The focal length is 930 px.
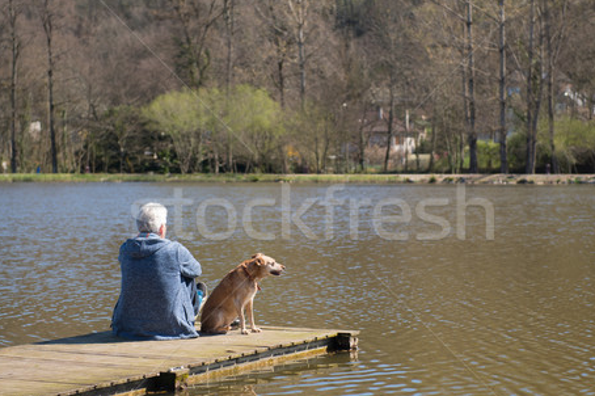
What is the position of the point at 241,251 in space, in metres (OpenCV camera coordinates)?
(-1.23, 1.17, 20.63)

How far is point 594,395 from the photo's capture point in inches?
342

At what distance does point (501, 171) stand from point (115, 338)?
48.3 meters

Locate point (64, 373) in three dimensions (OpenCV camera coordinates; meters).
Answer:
(-2.15, 1.62, 8.64)

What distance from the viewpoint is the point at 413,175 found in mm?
58553

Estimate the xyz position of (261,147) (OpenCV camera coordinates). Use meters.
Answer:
(-2.32, -3.25, 60.17)

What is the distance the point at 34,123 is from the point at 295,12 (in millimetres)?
27681

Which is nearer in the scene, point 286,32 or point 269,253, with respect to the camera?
point 269,253

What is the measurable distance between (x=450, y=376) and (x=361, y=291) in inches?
226

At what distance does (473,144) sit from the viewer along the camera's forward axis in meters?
57.2

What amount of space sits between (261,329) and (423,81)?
54523 mm

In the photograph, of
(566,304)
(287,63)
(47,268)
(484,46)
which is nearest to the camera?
(566,304)

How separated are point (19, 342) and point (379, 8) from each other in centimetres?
7091

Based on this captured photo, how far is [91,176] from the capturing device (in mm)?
62883

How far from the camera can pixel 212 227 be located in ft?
87.3

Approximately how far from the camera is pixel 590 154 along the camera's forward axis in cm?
5663

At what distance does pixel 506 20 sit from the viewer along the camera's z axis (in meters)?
54.4

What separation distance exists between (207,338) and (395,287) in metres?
5.96

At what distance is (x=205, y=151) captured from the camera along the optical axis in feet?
210

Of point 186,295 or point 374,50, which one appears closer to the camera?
point 186,295

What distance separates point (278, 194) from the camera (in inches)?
1717

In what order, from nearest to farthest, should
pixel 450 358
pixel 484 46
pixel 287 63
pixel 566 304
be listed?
pixel 450 358 < pixel 566 304 < pixel 484 46 < pixel 287 63

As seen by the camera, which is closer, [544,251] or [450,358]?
[450,358]
